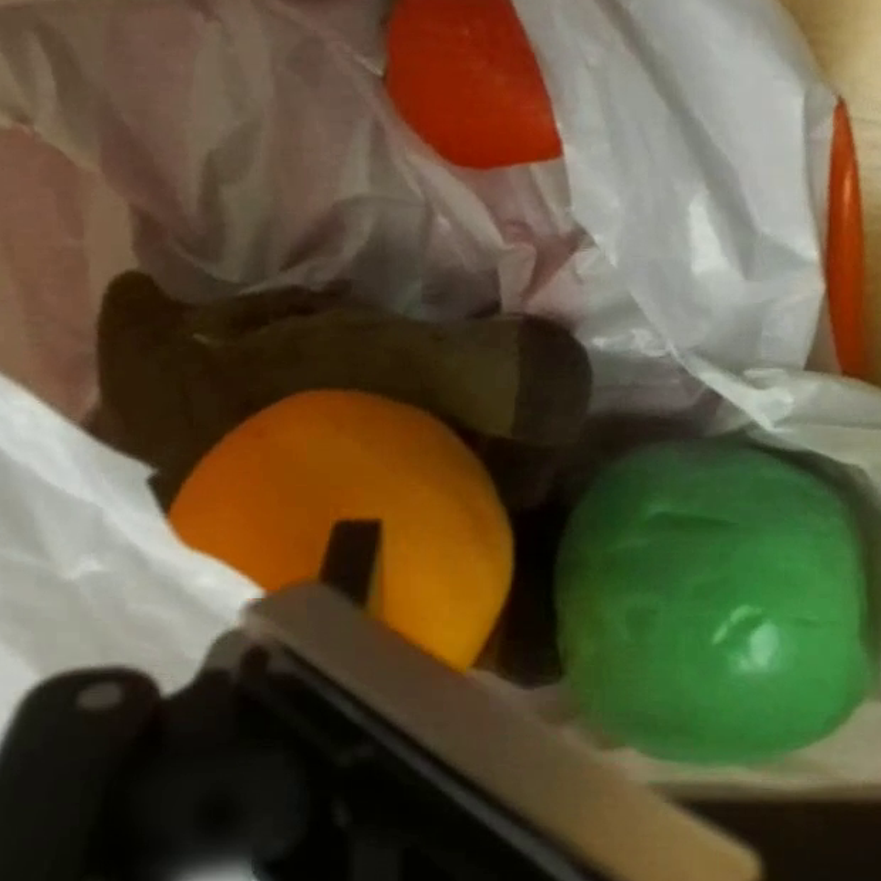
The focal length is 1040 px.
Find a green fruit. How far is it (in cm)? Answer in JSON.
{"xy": [714, 617], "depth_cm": 22.7}
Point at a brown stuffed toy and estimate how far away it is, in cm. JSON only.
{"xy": [354, 347], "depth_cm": 24.1}
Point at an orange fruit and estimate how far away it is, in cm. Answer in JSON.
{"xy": [296, 478], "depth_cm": 20.6}
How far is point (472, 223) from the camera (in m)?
0.26
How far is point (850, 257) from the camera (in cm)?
23.6
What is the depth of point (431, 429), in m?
0.23
